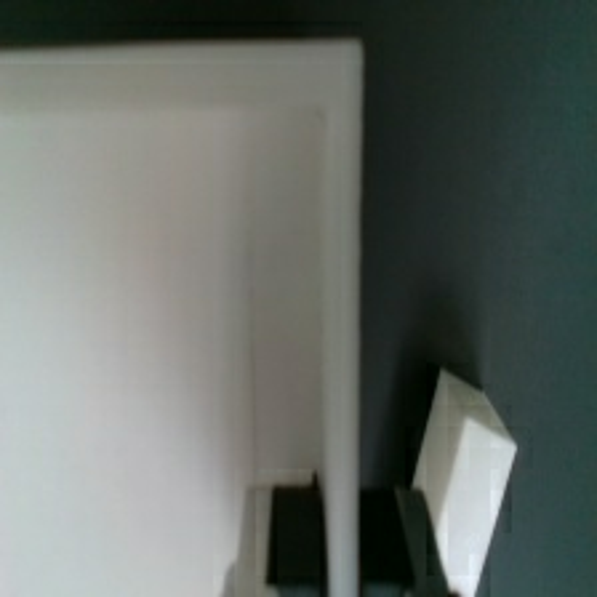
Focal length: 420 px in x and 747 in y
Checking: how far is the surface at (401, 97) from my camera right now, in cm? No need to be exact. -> Approx. 17 cm
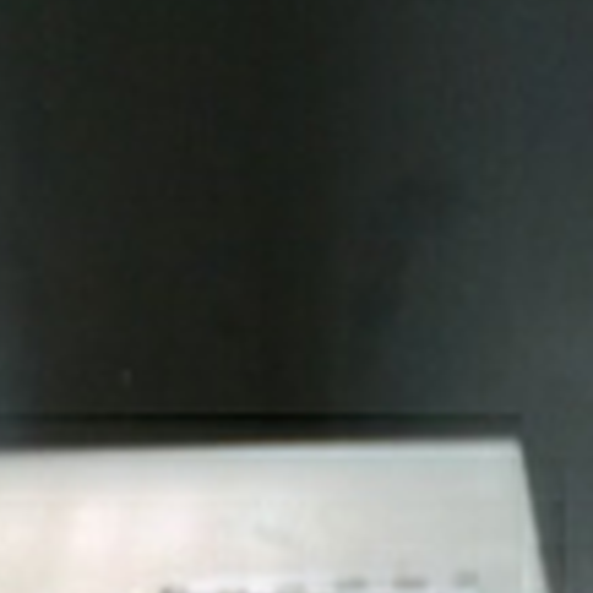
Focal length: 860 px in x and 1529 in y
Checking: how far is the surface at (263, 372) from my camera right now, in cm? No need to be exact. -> Approx. 14 cm
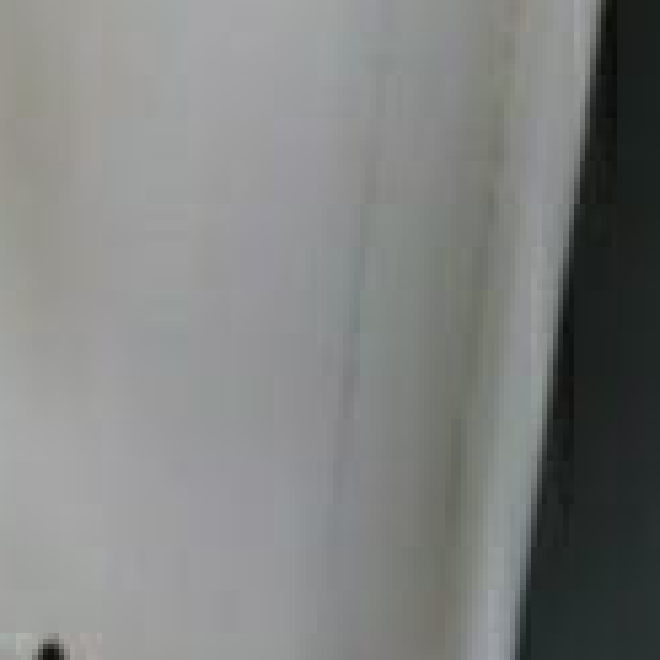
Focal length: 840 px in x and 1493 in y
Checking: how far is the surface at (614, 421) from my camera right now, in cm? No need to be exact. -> Approx. 20 cm
